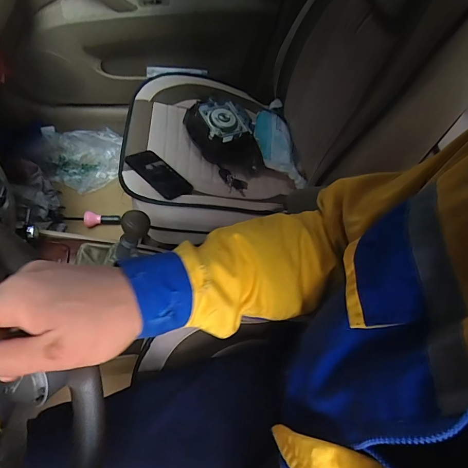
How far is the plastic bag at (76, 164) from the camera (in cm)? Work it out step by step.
Opposite edges: (43, 159), (119, 159)
True size across the line of sight ≈ 25.0 cm
Apparent size = 119 - 43 = 76 px
Focal length ≈ 340 px
Depth = focal length × true size / apparent size = 340 × 25.0 / 76 = 111.8 cm
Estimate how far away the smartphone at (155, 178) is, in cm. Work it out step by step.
Opposite edges: (134, 154), (182, 195)
True size across the line of sight ≈ 14.5 cm
Apparent size = √((182 - 134)² + (195 - 154)²) = 63 px
Depth = focal length × true size / apparent size = 340 × 14.5 / 63 = 78.3 cm
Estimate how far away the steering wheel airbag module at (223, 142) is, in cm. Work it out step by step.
Opposite edges: (202, 101), (252, 176)
True size across the line of sight ≈ 23.6 cm
Apparent size = √((252 - 202)² + (176 - 101)²) = 90 px
Depth = focal length × true size / apparent size = 340 × 23.6 / 90 = 89.2 cm
